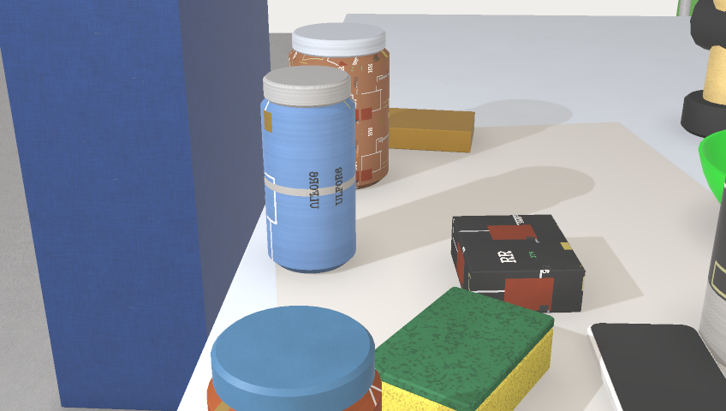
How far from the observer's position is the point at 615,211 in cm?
71.4

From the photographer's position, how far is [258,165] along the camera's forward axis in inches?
82.49

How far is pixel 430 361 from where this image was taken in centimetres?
44.3

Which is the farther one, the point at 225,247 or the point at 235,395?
the point at 225,247

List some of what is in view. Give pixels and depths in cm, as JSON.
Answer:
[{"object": "sponge", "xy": [465, 355], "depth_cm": 44.8}]

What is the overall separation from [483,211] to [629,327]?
211mm

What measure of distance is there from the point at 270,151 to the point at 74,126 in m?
0.974

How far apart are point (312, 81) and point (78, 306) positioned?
1174mm

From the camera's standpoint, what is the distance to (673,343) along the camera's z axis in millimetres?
508

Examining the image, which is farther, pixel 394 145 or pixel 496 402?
pixel 394 145

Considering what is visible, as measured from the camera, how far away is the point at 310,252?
23.52 inches

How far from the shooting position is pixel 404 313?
21.96 inches

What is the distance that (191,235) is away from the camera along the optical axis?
1.517 m

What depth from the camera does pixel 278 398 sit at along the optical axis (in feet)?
1.008

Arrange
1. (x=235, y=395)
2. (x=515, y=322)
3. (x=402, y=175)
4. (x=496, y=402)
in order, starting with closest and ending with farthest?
(x=235, y=395) < (x=496, y=402) < (x=515, y=322) < (x=402, y=175)

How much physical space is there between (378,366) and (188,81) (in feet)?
3.534

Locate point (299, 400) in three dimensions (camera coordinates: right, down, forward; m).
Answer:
(-0.023, 0.071, 0.308)

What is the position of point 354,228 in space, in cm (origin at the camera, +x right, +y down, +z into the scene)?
(-0.6, 1.7, 61.9)
